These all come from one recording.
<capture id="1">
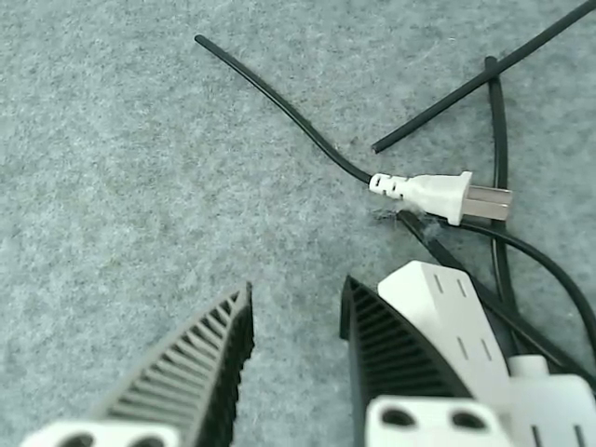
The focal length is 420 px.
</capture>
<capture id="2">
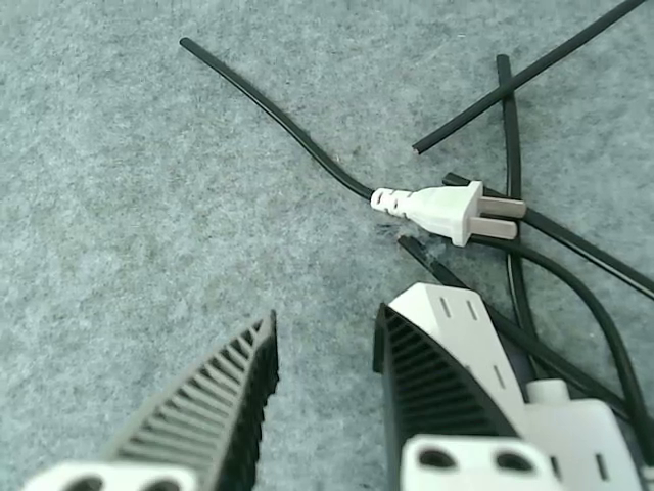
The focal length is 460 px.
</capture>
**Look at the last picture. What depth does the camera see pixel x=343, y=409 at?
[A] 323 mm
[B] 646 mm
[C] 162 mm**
[C]

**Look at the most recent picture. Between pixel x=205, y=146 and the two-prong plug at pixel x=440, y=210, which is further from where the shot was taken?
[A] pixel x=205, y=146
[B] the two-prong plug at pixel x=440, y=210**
[A]

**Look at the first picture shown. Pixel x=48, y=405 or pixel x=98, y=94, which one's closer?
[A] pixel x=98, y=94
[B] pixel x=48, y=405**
[B]

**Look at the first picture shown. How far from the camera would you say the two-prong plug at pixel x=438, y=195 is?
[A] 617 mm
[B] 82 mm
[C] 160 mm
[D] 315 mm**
[C]

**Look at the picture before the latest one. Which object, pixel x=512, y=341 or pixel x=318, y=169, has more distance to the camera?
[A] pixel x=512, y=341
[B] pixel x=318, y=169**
[B]

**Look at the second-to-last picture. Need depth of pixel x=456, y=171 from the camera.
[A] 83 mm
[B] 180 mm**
[B]

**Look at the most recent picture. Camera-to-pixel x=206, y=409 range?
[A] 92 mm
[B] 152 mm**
[A]

